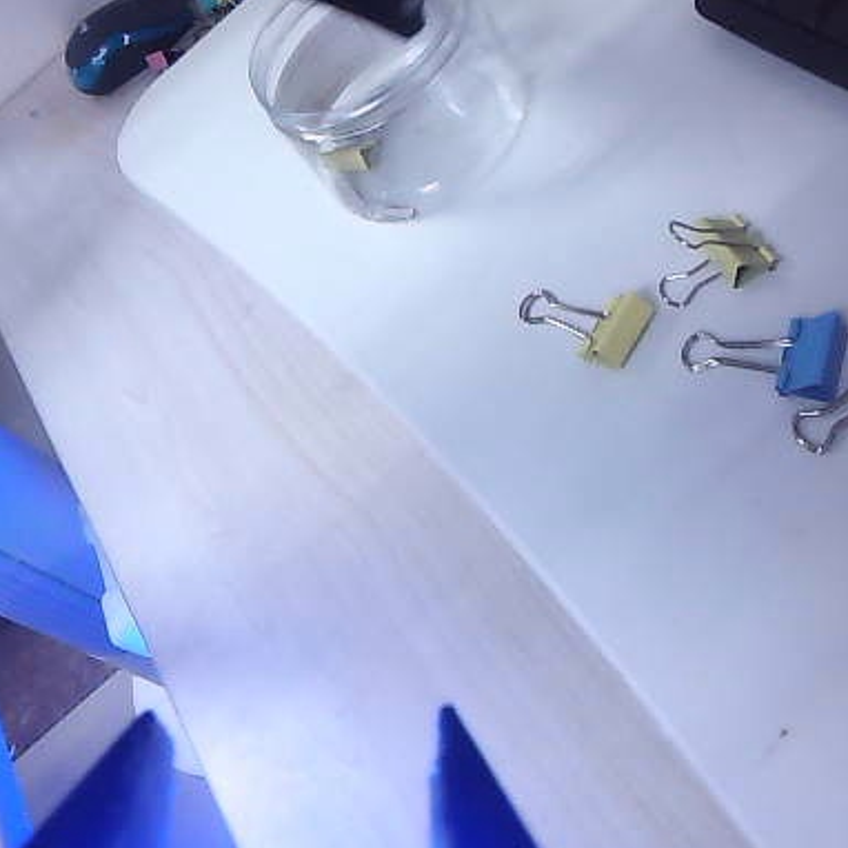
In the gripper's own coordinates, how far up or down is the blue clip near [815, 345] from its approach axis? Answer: 84 millimetres down.
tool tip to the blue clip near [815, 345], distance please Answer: 255 millimetres.
